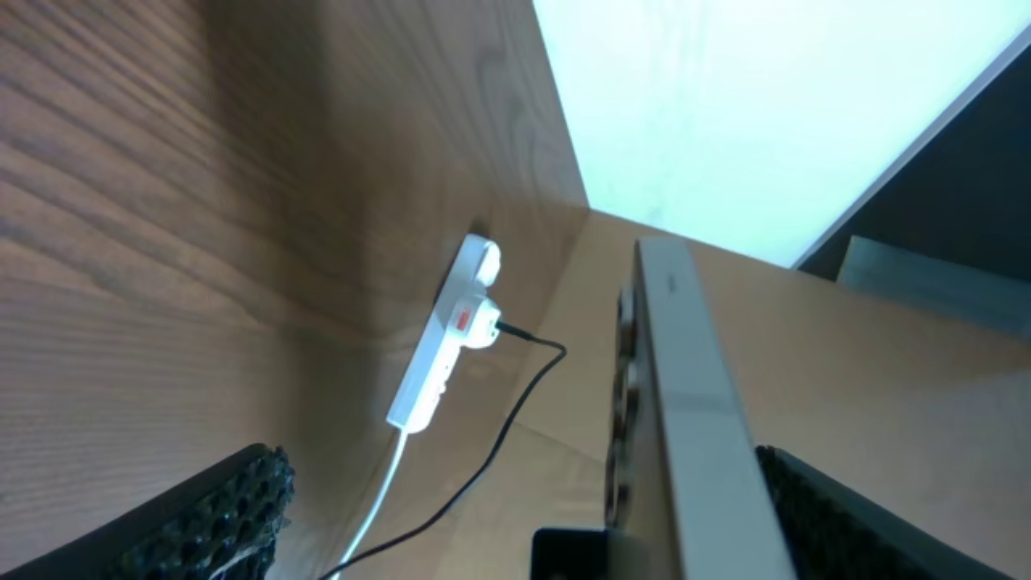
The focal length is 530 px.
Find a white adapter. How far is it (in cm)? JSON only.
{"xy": [467, 314], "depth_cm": 50.2}
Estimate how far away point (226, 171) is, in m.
0.254
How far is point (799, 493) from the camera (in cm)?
8.4
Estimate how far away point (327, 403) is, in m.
0.411
